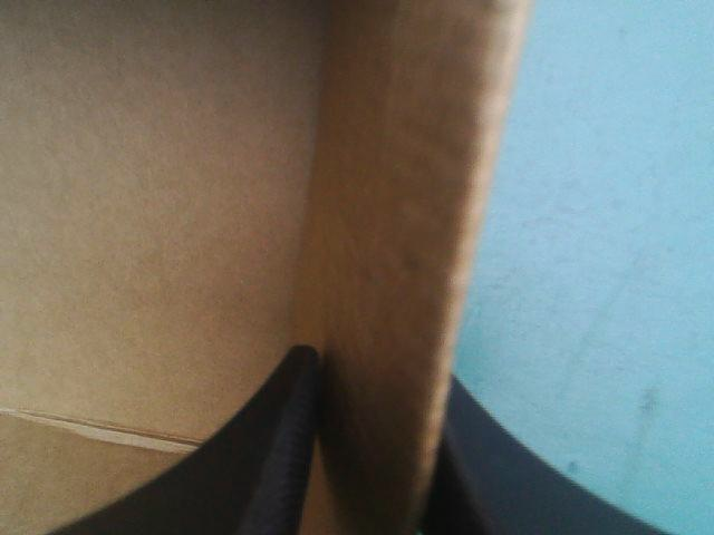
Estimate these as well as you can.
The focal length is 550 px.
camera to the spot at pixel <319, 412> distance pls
Around 113 millimeters.
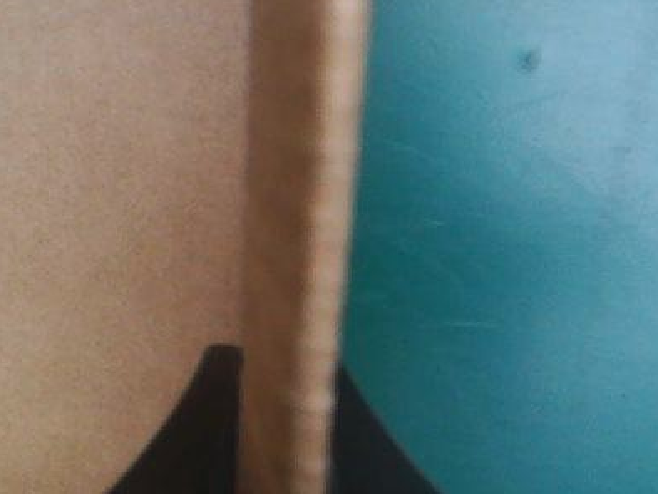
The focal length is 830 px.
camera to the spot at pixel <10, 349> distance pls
Around 182 millimeters.
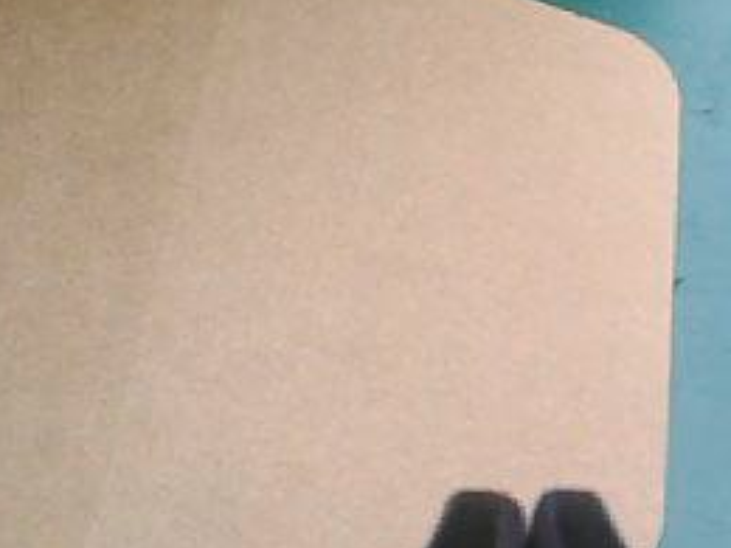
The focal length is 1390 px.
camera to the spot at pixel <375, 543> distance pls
Around 245 millimeters.
